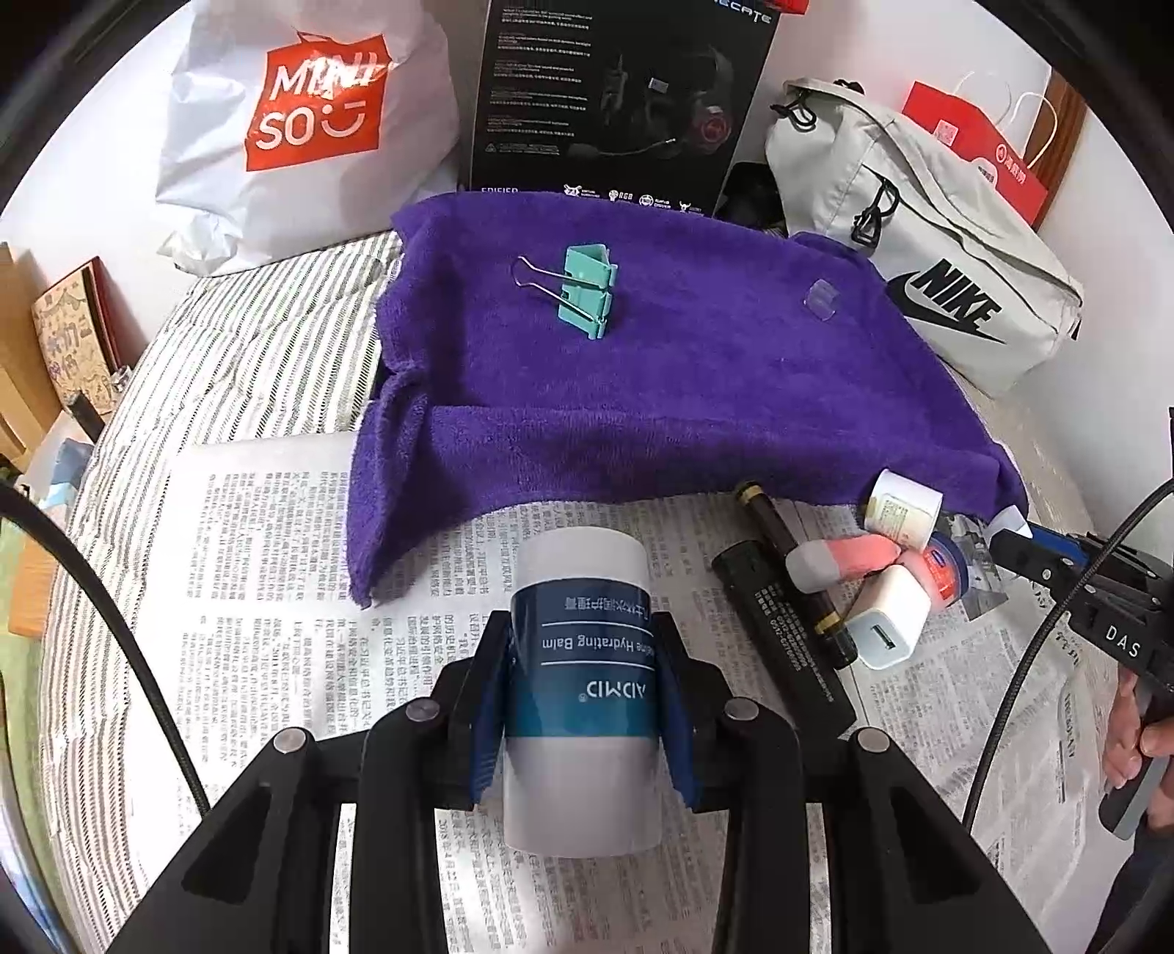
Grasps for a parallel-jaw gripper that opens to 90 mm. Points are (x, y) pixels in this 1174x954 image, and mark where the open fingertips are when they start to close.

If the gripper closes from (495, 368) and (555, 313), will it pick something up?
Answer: No

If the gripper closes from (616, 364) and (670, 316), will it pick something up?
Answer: No

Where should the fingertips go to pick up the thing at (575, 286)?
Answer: [[538, 285], [635, 327]]

